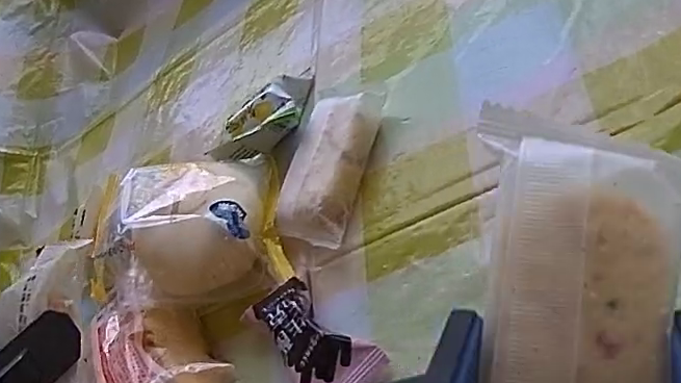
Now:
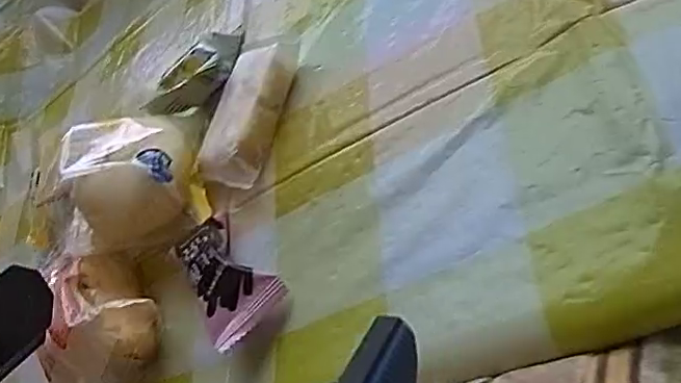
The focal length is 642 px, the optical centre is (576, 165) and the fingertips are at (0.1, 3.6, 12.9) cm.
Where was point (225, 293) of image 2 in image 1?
[320, 363]
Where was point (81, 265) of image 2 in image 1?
[145, 321]
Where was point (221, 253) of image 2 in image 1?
[311, 318]
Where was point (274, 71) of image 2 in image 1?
[358, 123]
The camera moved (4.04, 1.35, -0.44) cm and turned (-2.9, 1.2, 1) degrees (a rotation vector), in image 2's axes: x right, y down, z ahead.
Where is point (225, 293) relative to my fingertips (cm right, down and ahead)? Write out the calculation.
In image 1: (320, 363)
Lens distortion: too large to triangulate
Depth ~ 22.1 cm
Right of the camera ~ -13.7 cm
Down from the camera ~ 5.0 cm
From the fingertips = (right, down, depth) - fingertips = (-13.7, 5.0, 22.1) - (0.1, 3.6, 12.9) = (-13.8, 1.4, 9.2) cm
Between the fingers? no
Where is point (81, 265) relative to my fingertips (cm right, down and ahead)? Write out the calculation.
In image 1: (145, 321)
Lens distortion: too large to triangulate
Depth ~ 24.0 cm
Right of the camera ~ -24.0 cm
Down from the camera ~ 4.9 cm
From the fingertips = (right, down, depth) - fingertips = (-24.0, 4.9, 24.0) - (0.1, 3.6, 12.9) = (-24.1, 1.3, 11.1) cm
Between the fingers? no
